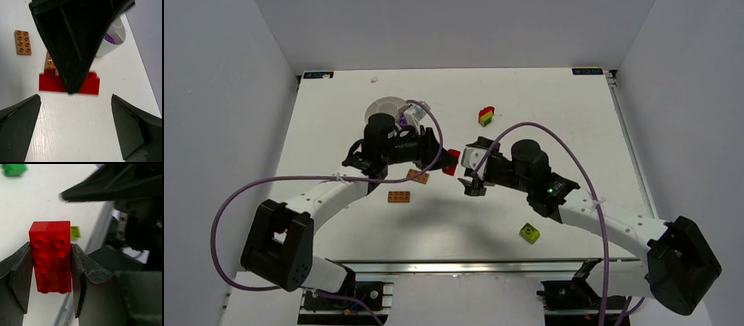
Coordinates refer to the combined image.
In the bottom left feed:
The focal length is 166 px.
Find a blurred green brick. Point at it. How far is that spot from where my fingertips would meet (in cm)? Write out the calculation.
Where the fingertips would meet: at (52, 246), depth ≈ 14.9 cm
Blurred green brick: at (14, 165), depth ≈ 33.6 cm
Forward = object depth - fingertip depth = 33.6 - 14.9 = 18.7 cm
Right of the fingertips ≈ -8.5 cm
Down from the fingertips ≈ -14.3 cm
Straight-line distance = √(forward² + right² + down²) = √(18.7² + (-8.5)² + (-14.3)²) = 25.0 cm
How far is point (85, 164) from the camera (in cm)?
58.8
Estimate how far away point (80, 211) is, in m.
0.50
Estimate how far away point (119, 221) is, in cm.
20.3
